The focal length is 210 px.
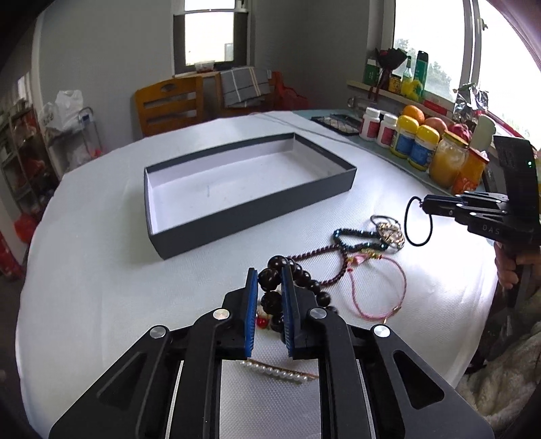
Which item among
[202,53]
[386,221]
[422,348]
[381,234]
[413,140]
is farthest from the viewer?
[202,53]

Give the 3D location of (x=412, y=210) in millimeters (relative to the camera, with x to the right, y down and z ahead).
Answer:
(236, -21, 289)

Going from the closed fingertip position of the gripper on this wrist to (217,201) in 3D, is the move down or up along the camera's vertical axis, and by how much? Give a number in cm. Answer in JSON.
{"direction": "up", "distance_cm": 6.5}

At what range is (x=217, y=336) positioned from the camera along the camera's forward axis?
0.065 meters

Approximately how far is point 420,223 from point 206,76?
1.247 meters

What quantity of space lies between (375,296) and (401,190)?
24.4 cm

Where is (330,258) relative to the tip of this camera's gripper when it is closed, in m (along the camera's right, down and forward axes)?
(0.067, 0.004, 0.091)

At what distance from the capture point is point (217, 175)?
0.334 m

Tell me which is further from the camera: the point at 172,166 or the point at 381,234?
the point at 172,166

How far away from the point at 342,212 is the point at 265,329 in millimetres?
189

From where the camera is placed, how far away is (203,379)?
4.3 cm

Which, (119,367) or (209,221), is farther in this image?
(209,221)

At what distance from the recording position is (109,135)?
0.902m

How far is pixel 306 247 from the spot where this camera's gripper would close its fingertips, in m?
0.109

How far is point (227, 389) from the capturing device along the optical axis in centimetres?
12.2

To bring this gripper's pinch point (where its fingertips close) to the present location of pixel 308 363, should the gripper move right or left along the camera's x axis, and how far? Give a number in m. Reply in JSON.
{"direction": "right", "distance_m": 0.031}

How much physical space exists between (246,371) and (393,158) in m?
0.530

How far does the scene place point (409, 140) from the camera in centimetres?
40.6

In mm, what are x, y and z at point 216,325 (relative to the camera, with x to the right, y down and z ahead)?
(-20, 37, 67)

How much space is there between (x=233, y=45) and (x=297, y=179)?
4.526 feet

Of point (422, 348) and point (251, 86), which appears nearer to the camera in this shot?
point (422, 348)

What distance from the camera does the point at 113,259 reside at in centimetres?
20.4

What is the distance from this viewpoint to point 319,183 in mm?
265

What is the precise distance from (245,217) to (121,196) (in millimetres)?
246

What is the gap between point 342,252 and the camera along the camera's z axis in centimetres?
22.3

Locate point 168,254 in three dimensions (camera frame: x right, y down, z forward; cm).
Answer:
(-11.2, 3.4, 20.7)

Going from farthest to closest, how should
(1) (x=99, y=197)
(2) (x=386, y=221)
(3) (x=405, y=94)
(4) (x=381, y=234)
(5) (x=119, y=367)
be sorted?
(3) (x=405, y=94)
(1) (x=99, y=197)
(2) (x=386, y=221)
(4) (x=381, y=234)
(5) (x=119, y=367)
